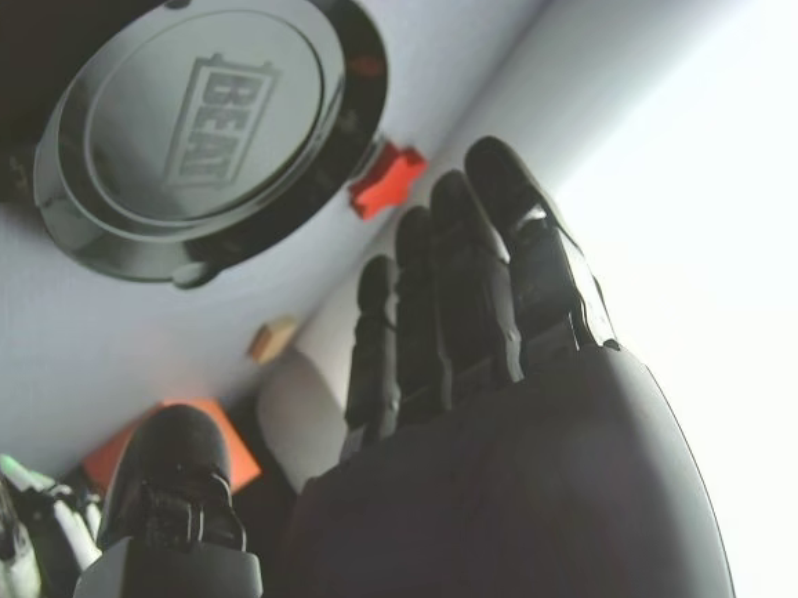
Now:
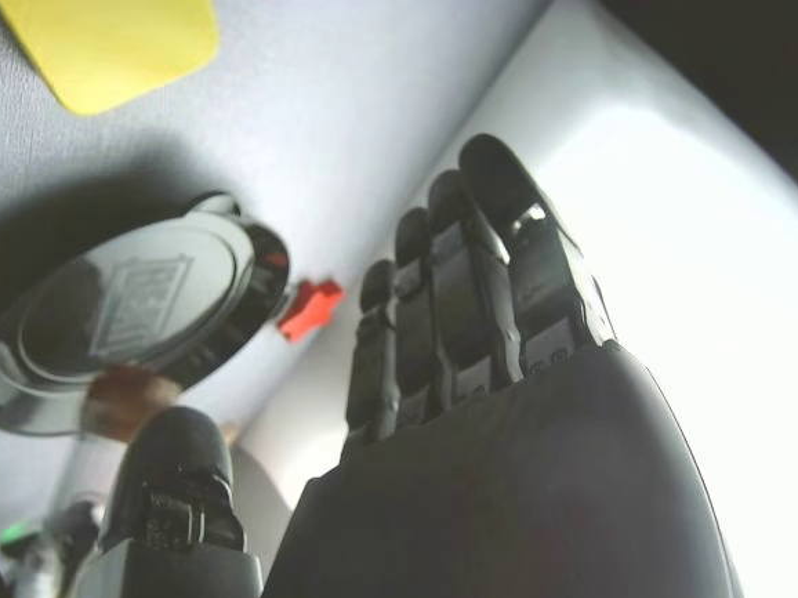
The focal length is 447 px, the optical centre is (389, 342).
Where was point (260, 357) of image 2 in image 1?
[328, 233]
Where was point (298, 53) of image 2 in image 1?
out of view
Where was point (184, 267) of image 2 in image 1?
[269, 83]
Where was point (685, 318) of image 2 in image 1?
out of view
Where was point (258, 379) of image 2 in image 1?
[322, 267]
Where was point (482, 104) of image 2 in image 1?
out of view
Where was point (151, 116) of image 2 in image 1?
out of view
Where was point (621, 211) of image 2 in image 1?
[775, 68]
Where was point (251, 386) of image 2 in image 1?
[314, 274]
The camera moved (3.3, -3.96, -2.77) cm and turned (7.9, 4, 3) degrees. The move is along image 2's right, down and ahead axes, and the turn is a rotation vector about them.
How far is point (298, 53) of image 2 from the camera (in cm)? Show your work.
Same point in image 1: out of view, so can't triangulate
Depth by eye ~ 17.0 cm
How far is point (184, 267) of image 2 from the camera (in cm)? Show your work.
Same point in image 1: (269, 83)
Lens distortion: small
With the camera's turn undone = (269, 83) rotated by (-7.9, -4, -3) degrees = (233, 162)
Parallax in y = 162 - 267 = -105 px
Pixels from centre = 162 - 342 = -180 px
Depth = (focal length * move down - pixels from centre * move ahead) / parallax = (447 * (-3.96) - (-180) * (-2.77)) / (-105) = (-1770.12 - 498.6) / (-105) = -2268.72 / (-105) = 21.6 cm
